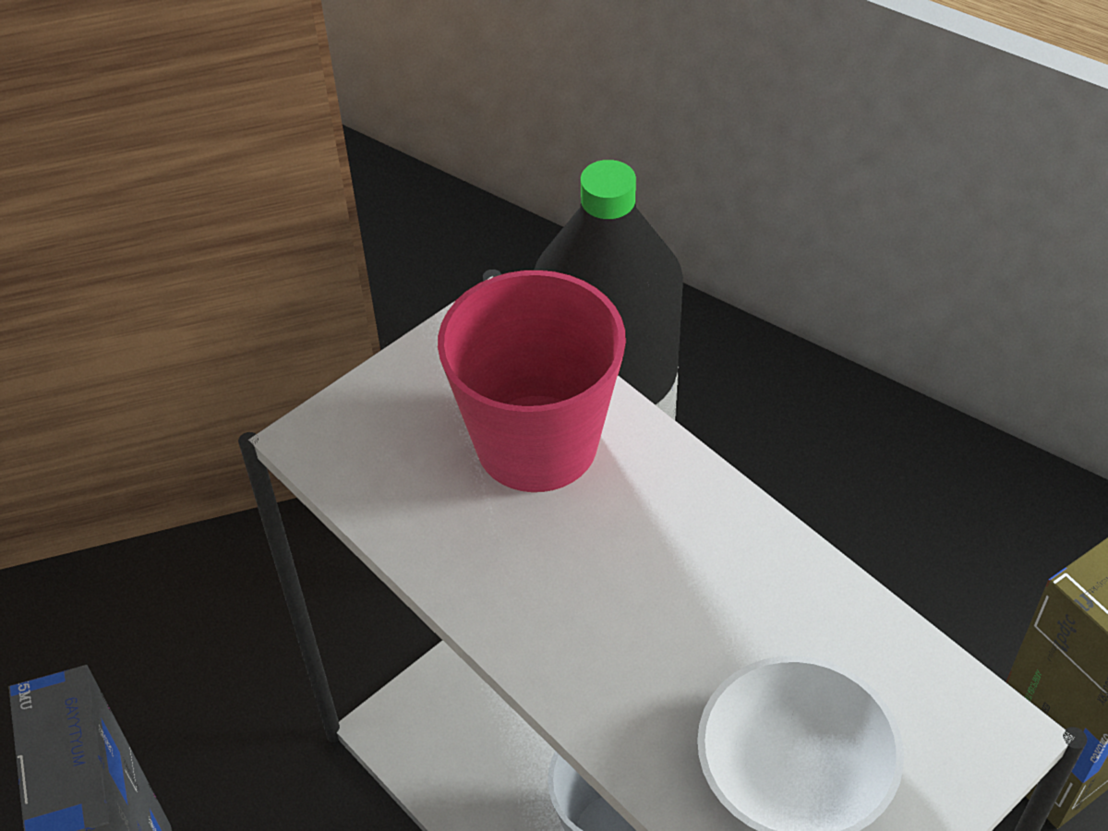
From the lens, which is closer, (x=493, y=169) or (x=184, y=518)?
(x=184, y=518)

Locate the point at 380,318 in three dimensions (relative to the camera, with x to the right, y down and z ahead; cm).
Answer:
(-13.5, -7.6, 120.6)

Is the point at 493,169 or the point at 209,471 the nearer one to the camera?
the point at 209,471

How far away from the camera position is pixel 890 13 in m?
0.942

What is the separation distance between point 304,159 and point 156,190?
0.083 m

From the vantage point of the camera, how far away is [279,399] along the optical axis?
101.7 centimetres

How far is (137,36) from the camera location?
78.1 centimetres

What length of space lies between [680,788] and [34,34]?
0.477m

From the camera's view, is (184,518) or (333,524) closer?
(333,524)

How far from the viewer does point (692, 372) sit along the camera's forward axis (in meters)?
1.164

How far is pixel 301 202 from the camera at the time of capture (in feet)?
2.934

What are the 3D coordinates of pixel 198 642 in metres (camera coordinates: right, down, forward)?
(-0.236, 0.150, 1.029)

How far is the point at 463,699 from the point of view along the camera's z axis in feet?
3.235

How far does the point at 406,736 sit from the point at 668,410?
26.2cm

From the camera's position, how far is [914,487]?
3.587 feet

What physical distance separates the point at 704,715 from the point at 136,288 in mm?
458

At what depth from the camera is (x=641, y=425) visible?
29.32 inches

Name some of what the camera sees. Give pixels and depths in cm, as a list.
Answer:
- cup (533, 365): 73.9 cm
